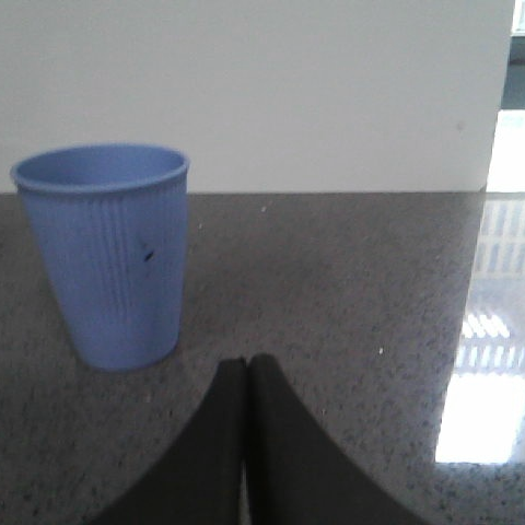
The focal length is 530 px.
Measured side to side, is the pale blue ribbed cup larger than 100mm?
no
Length of the pale blue ribbed cup (longest side)?
118mm
Compute the depth of the pale blue ribbed cup in camera coordinates.
223mm
